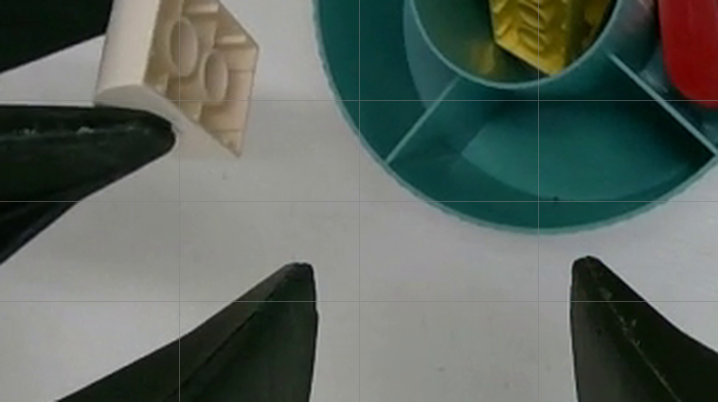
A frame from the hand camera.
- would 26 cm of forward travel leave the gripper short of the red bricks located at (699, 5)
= No.
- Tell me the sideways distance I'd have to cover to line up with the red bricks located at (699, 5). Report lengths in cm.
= 7.9 right
